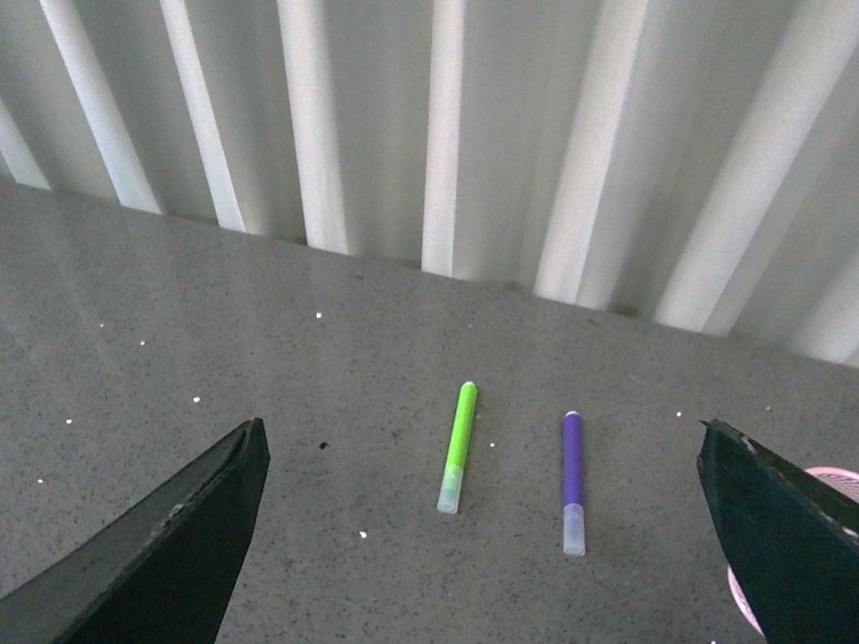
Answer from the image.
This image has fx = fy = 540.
(1) Which gripper-frame move puts the fingers right at the purple pen? Give it in millimeters. Format: JSON Count left and up and forward as positive.
Solution: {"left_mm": -110, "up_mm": -252, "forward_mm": 241}
